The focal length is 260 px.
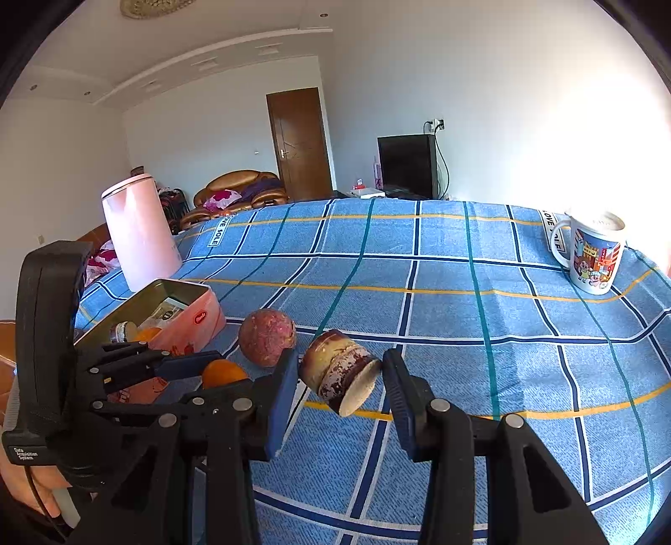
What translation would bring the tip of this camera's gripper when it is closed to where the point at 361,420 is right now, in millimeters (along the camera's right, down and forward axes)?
(14, 53, 30)

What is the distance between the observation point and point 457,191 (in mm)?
1441

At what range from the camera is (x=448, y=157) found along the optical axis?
55.35 inches

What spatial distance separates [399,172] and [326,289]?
1769 mm

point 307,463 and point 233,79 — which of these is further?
point 233,79

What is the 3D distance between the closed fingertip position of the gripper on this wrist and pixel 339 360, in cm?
2.1

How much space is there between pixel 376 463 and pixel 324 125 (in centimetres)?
469.8

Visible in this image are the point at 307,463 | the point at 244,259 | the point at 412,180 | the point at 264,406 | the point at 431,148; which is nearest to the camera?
the point at 264,406

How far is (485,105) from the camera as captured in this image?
3.021ft

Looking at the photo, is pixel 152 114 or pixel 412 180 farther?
pixel 152 114

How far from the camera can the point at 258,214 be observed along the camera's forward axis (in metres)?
0.481

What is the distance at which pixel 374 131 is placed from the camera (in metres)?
2.297

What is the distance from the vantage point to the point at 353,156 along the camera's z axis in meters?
3.119

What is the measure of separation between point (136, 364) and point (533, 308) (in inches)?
14.28

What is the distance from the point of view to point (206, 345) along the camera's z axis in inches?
9.78

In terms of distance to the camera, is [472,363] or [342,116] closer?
[472,363]

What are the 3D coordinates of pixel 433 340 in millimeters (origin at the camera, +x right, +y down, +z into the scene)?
(83, 45, 213)

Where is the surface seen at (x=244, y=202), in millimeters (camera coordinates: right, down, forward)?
(-1261, -1148, 3143)

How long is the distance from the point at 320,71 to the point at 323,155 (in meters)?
1.618

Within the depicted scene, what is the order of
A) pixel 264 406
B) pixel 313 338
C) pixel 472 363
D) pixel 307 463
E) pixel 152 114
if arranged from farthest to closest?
pixel 152 114, pixel 313 338, pixel 472 363, pixel 307 463, pixel 264 406

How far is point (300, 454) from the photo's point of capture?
0.141m

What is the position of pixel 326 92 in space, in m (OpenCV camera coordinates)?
(-0.209, -3.207, 3.300)

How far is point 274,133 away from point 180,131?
1.635 m

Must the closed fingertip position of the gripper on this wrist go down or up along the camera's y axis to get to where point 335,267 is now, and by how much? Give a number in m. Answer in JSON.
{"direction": "up", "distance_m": 0.066}

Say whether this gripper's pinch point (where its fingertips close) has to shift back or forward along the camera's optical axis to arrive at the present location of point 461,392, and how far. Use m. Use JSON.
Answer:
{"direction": "forward", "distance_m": 0.032}

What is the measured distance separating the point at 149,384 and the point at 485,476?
0.879ft

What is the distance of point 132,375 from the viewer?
0.128 metres
